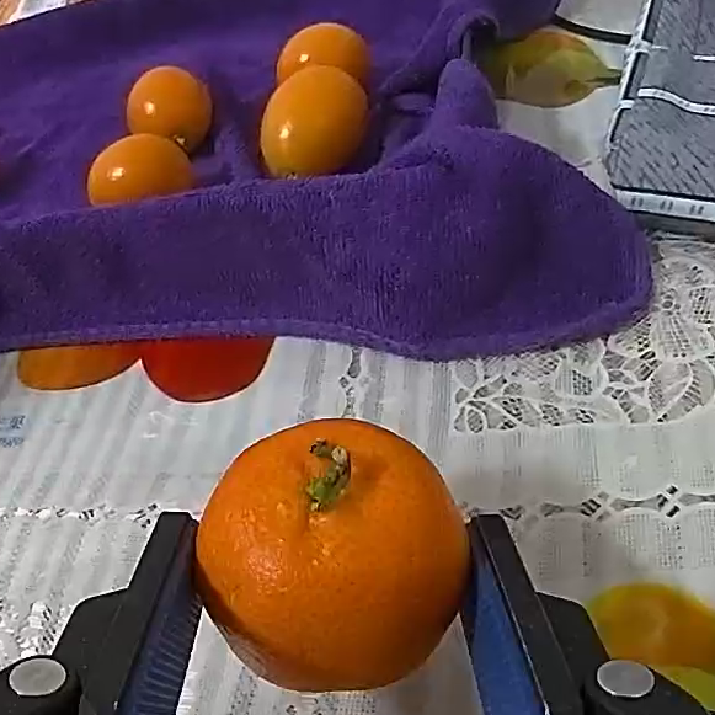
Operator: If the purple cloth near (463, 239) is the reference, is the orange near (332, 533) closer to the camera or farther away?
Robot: closer
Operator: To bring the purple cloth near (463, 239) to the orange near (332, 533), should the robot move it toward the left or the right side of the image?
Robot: left
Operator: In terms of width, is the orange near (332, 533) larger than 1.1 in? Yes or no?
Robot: yes
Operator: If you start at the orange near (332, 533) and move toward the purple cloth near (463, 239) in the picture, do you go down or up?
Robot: up
